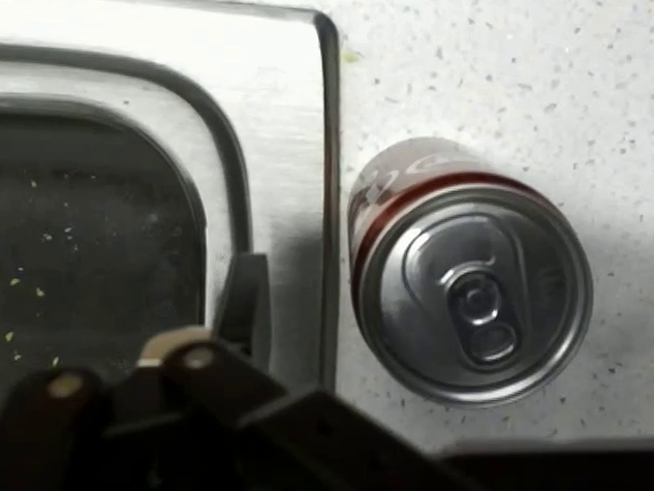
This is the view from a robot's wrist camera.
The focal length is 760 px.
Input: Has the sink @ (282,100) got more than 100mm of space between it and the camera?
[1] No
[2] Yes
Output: 2
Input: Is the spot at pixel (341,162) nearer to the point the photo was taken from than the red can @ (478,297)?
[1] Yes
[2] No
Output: 2
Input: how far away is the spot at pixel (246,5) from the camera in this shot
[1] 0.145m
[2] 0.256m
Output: 2
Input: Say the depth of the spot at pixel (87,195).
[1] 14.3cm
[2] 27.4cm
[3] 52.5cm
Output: 2
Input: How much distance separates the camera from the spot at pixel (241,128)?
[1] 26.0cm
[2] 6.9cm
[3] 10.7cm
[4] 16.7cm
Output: 1
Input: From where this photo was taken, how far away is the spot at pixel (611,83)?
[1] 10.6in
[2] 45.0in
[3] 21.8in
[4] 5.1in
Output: 1
